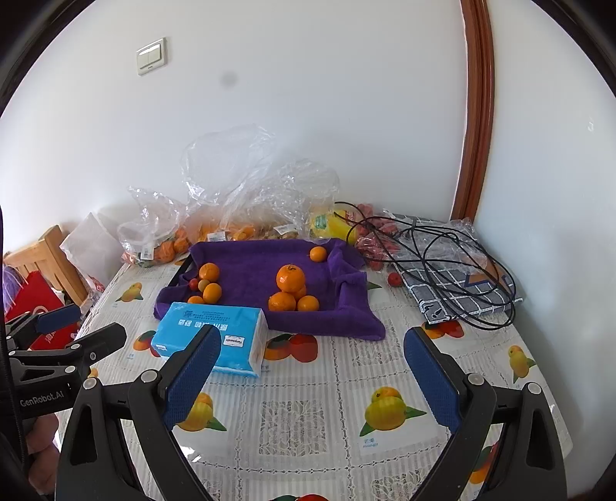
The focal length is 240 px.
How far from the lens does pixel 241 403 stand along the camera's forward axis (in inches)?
10.11

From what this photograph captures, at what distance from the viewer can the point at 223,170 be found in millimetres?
408

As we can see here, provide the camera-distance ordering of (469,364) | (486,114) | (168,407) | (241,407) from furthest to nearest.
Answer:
(486,114), (469,364), (241,407), (168,407)

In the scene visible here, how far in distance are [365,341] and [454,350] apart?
14.4cm

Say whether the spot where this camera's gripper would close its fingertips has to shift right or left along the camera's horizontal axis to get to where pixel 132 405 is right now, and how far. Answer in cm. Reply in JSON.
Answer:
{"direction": "left", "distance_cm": 5.7}

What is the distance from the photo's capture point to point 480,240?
1.762 feet

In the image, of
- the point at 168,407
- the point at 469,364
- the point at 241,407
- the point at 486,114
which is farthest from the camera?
the point at 486,114

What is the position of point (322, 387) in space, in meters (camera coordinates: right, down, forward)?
(0.013, 0.163, 0.277)

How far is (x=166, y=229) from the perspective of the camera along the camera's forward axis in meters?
0.411

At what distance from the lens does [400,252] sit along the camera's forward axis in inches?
17.82

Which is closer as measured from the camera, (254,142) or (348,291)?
(348,291)

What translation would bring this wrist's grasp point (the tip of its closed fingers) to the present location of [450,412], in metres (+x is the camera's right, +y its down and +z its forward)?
(0.046, 0.015, -0.070)

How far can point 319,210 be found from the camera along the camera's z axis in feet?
1.635

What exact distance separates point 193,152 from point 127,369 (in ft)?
1.315

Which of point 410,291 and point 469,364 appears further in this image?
point 410,291

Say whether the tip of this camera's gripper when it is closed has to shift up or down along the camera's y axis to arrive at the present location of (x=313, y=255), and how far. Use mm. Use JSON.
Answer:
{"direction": "up", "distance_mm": 51}

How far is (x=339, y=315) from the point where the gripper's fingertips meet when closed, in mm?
210

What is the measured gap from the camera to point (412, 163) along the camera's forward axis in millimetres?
538

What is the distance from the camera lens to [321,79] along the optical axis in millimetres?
412

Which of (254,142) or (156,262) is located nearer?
(254,142)

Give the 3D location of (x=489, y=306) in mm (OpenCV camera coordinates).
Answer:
(326, 81, 342)

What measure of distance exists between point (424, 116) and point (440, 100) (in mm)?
70

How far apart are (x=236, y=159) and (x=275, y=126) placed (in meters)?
0.141

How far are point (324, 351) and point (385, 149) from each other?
0.479 metres

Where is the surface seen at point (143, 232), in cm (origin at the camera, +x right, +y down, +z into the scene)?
(-37.2, -6.5, 41.9)

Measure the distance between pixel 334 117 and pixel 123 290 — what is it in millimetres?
642

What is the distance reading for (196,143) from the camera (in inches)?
14.37
